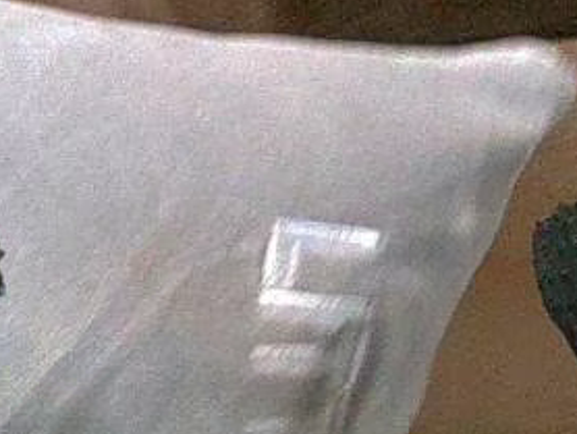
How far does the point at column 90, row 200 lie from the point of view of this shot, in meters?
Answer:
about 0.159 m
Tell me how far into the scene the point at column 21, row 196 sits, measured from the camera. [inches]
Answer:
about 6.2 in
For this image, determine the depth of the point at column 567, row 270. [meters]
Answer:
about 0.102 m
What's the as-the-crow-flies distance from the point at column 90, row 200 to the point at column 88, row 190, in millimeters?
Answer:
about 2 mm
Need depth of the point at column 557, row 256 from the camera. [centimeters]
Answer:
about 10.5 cm
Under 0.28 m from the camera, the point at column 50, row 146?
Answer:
yep
